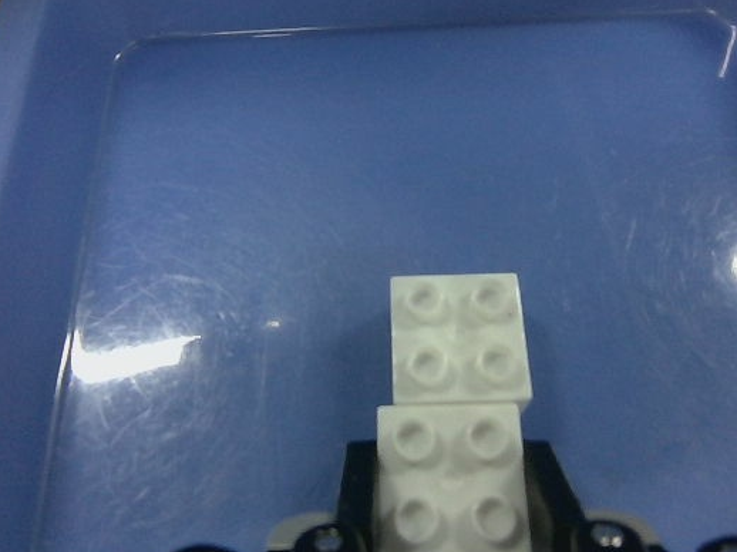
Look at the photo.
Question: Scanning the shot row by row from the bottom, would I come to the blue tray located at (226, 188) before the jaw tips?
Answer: no

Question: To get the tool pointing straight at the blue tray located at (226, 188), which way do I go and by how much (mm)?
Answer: left 65 mm / up 72 mm

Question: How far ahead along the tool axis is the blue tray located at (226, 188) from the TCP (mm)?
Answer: 49 mm

